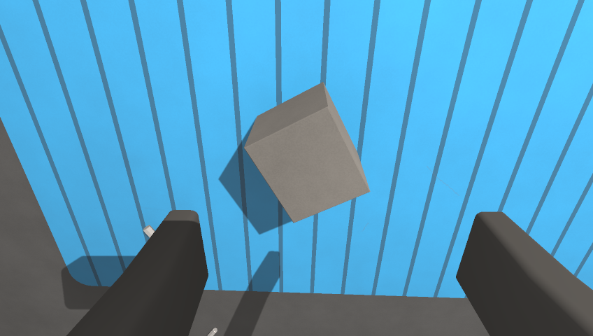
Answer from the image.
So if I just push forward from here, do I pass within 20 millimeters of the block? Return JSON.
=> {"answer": true}
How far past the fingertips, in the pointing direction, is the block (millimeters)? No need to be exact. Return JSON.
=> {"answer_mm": 76}
